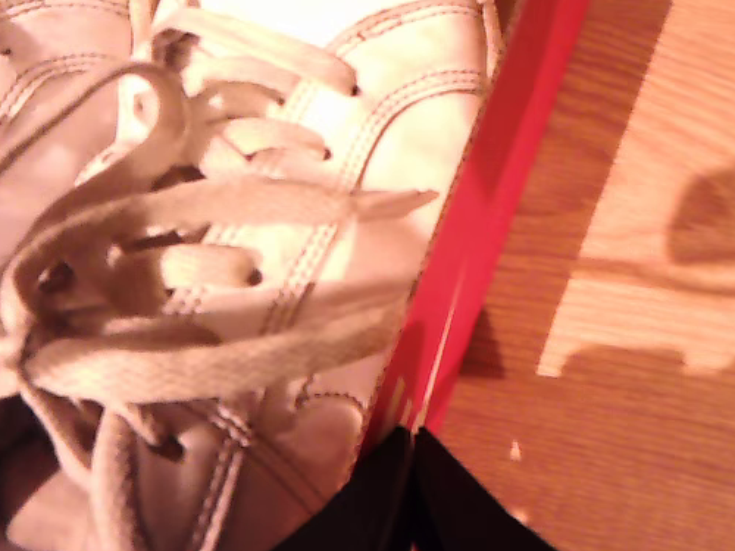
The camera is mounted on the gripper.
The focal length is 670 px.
(1) Please tell me the depth of the point at (x=377, y=168) as seen from the camera.
Solution: Measured from the camera, the point at (x=377, y=168) is 15.7 cm away.
(2) Can you tell how far the point at (x=574, y=153) is from the camera?
Solution: Along the camera's viewing axis, the point at (x=574, y=153) is 19.2 cm out.
(3) Looking at this photo, what's the depth of the point at (x=718, y=504)?
Solution: From the lens, the point at (x=718, y=504) is about 16.8 cm away.
(4) The point at (x=454, y=447) and the point at (x=466, y=434): distance?
Solution: The point at (x=466, y=434) lies at a distance from the point at (x=454, y=447) of about 0.5 cm.
(5) Is the camera more than 40 cm away from the point at (x=621, y=52)? Answer yes or no.
Solution: no
(6) What's the straight distance from the point at (x=621, y=52) over to the point at (x=574, y=153)?
Solution: The 3D distance between the point at (x=621, y=52) and the point at (x=574, y=153) comes to 3.3 cm.
(7) From this vantage point, how far off is the point at (x=466, y=434)?
Solution: The distance between the camera and the point at (x=466, y=434) comes out to 18.6 cm.
(8) I'd like the distance from the camera to the point at (x=454, y=447).
Solution: The depth of the point at (x=454, y=447) is 18.7 cm.
